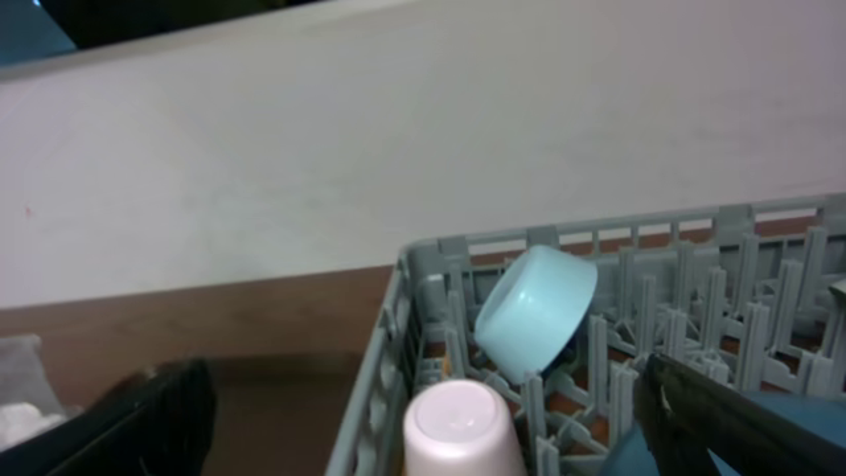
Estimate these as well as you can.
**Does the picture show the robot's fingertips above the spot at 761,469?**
yes

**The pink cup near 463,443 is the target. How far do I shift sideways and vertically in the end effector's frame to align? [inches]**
right: 0.8 in / down: 4.2 in

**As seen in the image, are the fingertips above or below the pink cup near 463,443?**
above

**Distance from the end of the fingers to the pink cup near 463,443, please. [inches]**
roughly 5.2 in

